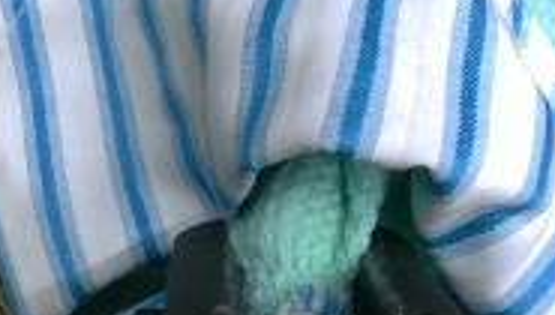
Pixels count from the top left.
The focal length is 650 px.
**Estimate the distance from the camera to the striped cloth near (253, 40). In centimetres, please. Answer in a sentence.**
It's about 8.5 cm away.

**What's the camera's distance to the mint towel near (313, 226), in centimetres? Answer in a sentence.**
The camera is 9.0 cm from the mint towel near (313, 226).

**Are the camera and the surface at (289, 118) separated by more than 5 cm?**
Yes.

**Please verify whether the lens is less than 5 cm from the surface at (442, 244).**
No.

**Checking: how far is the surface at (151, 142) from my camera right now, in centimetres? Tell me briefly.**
Maybe 9.6 cm.

